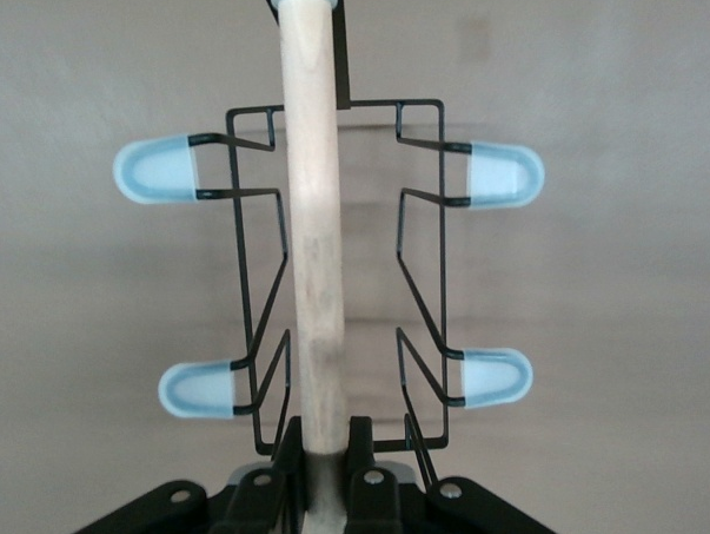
What is the distance between the camera and the pale-blue-tipped prongs at pixel (157, 172)?
(A) 14.0 cm
(B) 7.5 cm
(C) 4.0 cm
Answer:
(A) 14.0 cm
Quick check: how far is the pale-blue-tipped prongs at pixel (157, 172) from the surface at (62, 320)?
(A) 53.2 cm
(B) 29.0 cm
Answer:
(B) 29.0 cm
quick q: the surface at (62, 320) farther from cam than the surface at (200, 531)?
(A) Yes
(B) No
Answer:
(A) Yes
How much larger is the depth of the surface at (227, 131) than that of the surface at (330, 163)?
(A) 21.4 cm
(B) 14.2 cm
Answer:
(A) 21.4 cm
Which of the surface at (140, 186) or the surface at (610, 312) is the shorter distance from the camera?
(A) the surface at (140, 186)
(B) the surface at (610, 312)
Answer:
(A) the surface at (140, 186)
the depth at the surface at (531, 469)?
(A) 37.2 cm
(B) 21.1 cm
(C) 65.6 cm
(D) 115.7 cm
Answer:
(A) 37.2 cm
